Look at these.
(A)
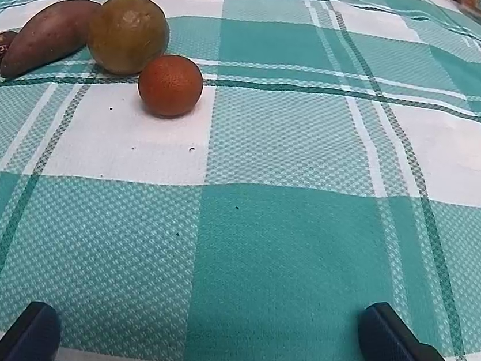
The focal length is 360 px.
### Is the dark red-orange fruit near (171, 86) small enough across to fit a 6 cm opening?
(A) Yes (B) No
(A)

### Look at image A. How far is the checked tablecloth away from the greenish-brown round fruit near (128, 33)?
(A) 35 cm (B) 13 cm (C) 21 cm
(B)

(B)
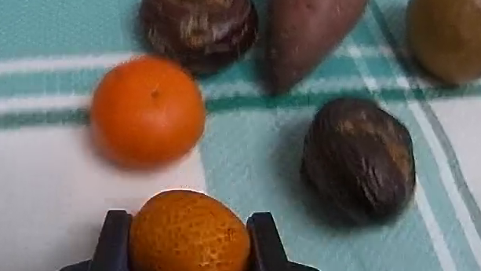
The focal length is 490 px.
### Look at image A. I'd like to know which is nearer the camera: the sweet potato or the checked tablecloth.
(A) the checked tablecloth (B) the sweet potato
(A)

